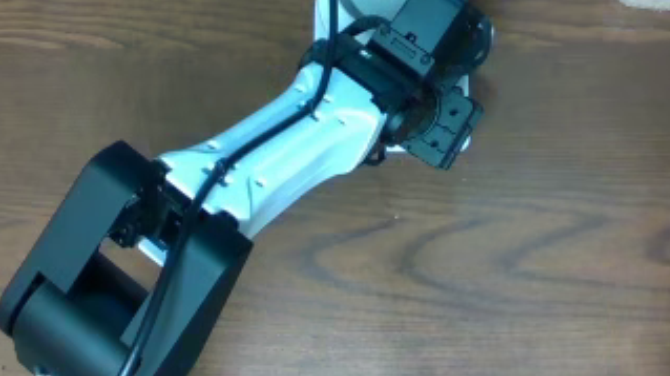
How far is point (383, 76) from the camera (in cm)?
64.3
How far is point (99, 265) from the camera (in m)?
0.505
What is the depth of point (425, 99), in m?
0.752
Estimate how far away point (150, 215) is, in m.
0.500
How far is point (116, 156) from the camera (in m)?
0.481
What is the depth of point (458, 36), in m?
0.712
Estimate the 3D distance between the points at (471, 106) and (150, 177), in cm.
38.3
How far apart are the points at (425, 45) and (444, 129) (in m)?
0.134
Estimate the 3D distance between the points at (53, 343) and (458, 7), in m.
0.362
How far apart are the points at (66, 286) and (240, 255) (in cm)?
9.2
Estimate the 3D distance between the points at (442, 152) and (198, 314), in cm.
38.3
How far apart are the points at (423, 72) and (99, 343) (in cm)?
31.5
